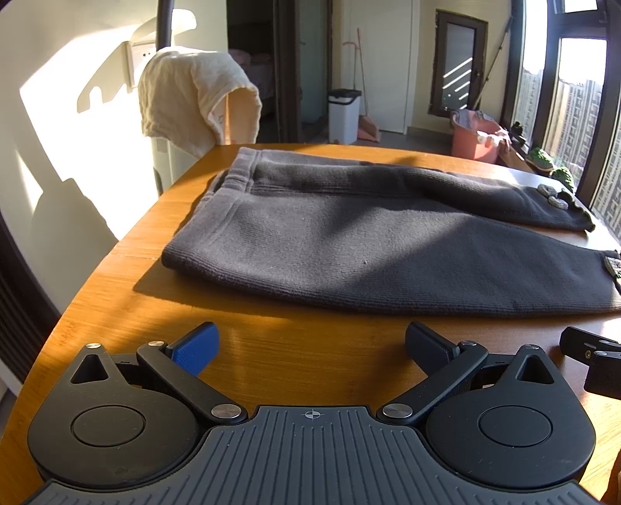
> Which lies at the greater depth: point (202,310) or point (402,256)?
point (402,256)
> Which of the two, point (244,130) or point (516,277), is further from the camera?
point (244,130)
> Point (284,230) — depth? A rough figure will do. Spell it out.
twenty-three centimetres
> Which one's nearer, point (187,82) or point (450,36)?
point (187,82)
